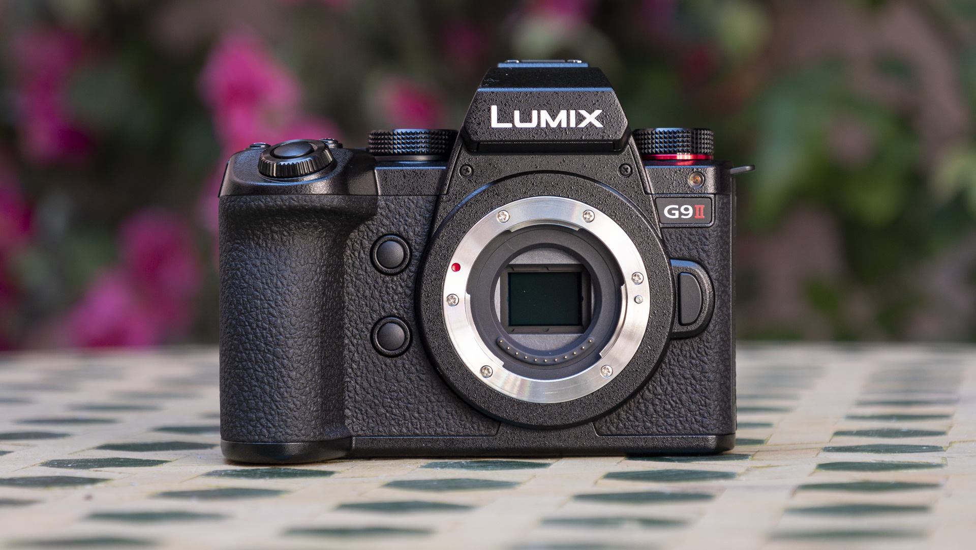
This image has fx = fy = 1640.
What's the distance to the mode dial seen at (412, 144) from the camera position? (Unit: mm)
From the lens, the mode dial seen at (412, 144) is about 430 mm away.

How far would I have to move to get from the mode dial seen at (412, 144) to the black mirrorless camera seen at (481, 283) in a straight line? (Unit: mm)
As the crow flies, the mode dial seen at (412, 144) to the black mirrorless camera seen at (481, 283) is 42 mm.

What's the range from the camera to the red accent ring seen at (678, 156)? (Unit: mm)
The red accent ring seen at (678, 156) lies at roughly 426 mm from the camera.

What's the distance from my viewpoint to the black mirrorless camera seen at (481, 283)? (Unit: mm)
The black mirrorless camera seen at (481, 283) sits 422 mm from the camera.

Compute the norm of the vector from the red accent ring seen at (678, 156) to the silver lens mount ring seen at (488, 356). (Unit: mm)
The direct distance between the red accent ring seen at (678, 156) and the silver lens mount ring seen at (488, 356) works out to 72 mm.

